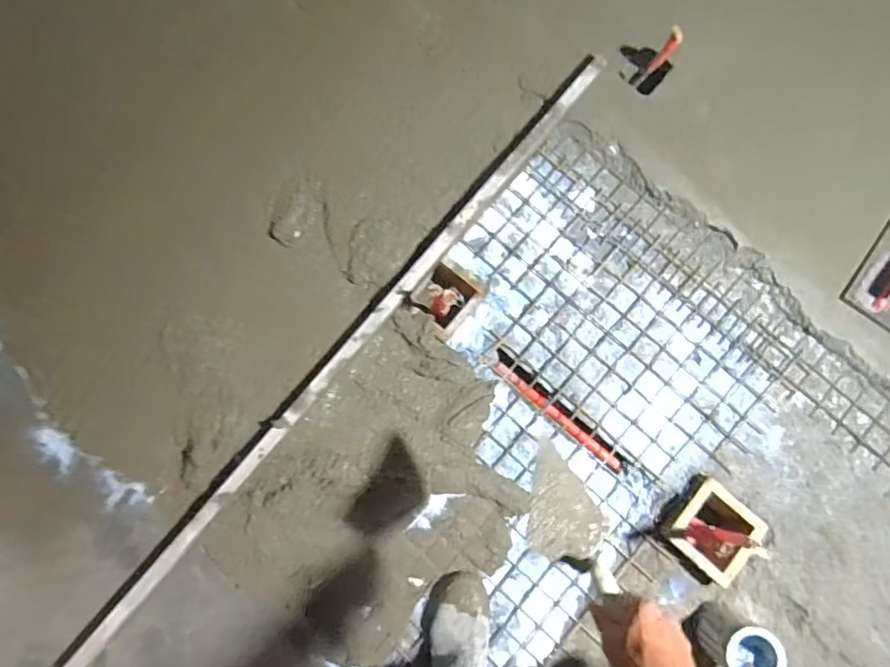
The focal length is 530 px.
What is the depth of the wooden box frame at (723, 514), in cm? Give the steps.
Opposite edges: (668, 504), (744, 567)
Actual span ≈ 20.1 cm
Apparent span = √((744 - 668)² + (567 - 504)²) = 99 px
Depth = focal length · actual span / apparent span = 530 · 20.1 / 99 = 107.6 cm
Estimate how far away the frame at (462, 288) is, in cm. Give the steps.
Opposite edges: (479, 280), (435, 335)
Actual span ≈ 15.8 cm
Apparent span = √((479 - 435)² + (335 - 280)²) = 70 px
Depth = focal length · actual span / apparent span = 530 · 15.8 / 70 = 119.6 cm
